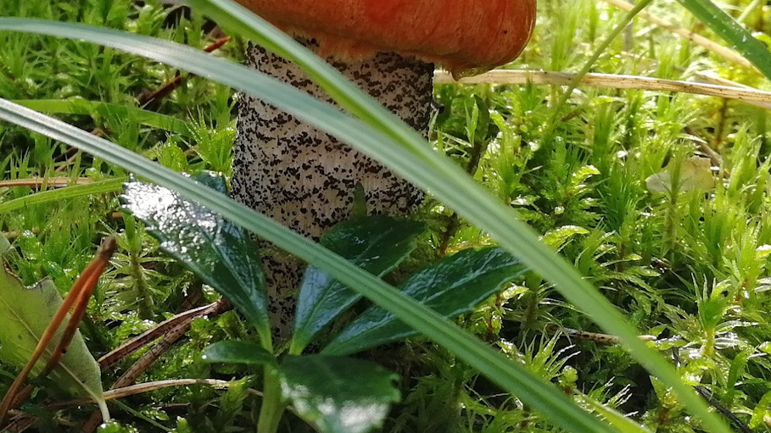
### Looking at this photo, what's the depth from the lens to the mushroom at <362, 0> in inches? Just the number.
9.7

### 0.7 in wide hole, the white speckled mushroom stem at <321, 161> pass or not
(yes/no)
No.

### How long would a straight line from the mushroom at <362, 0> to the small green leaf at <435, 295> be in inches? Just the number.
2.2

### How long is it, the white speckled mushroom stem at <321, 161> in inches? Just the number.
2.5

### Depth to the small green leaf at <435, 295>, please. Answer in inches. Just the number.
9.0

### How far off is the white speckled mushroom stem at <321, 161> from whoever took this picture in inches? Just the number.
11.1

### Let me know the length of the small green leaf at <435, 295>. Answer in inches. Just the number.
1.4

